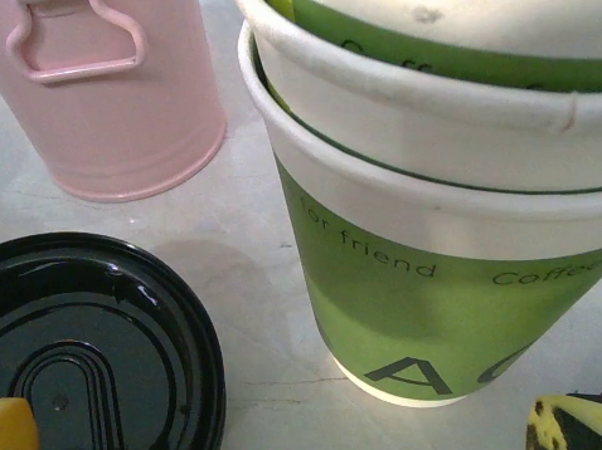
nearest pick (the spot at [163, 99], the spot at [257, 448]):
The spot at [257, 448]
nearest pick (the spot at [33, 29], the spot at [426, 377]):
The spot at [426, 377]
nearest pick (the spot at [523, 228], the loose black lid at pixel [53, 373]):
The spot at [523, 228]
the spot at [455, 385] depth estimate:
13.2 centimeters
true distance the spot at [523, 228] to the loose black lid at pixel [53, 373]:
13.0 centimeters
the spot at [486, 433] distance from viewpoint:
15.1 centimeters
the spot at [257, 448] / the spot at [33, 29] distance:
15.1 centimeters
